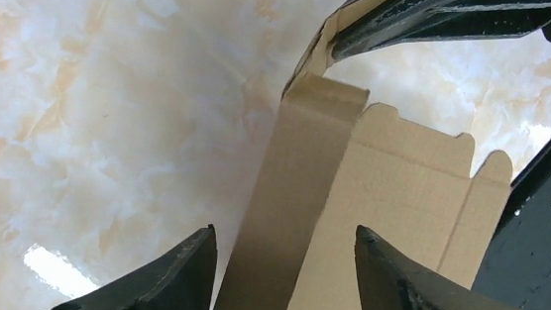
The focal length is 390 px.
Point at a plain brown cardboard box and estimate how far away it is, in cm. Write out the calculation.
Position in the image: (321, 108)
Endpoints: (255, 185), (323, 209)
Apparent span = √((323 - 255)² + (209 - 185)²) = 72 px
Physical span ≈ 2.3 cm
Depth = focal length × physical span / apparent span = 390 × 2.3 / 72 = 12.5 cm
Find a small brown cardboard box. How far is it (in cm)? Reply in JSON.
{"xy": [363, 153], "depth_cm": 22.6}
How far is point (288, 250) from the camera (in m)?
0.123
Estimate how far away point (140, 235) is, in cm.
22.0
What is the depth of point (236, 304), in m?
0.127
